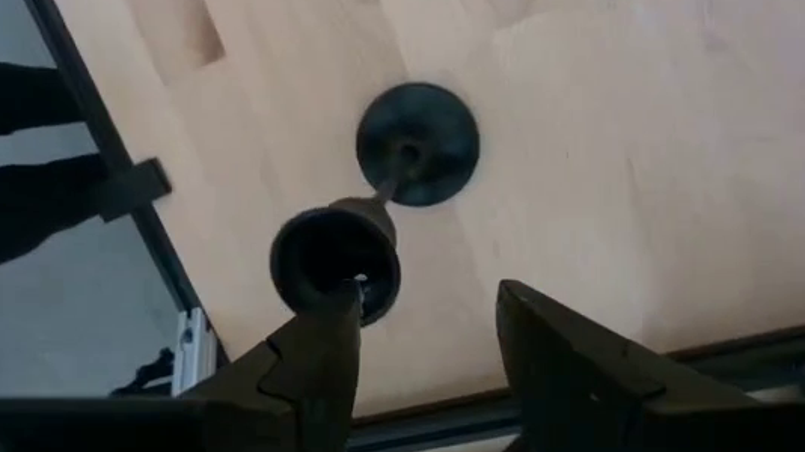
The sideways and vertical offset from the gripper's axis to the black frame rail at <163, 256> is 16.2 cm left and 9.0 cm down.
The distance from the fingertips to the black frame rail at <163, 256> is 28.2 cm.
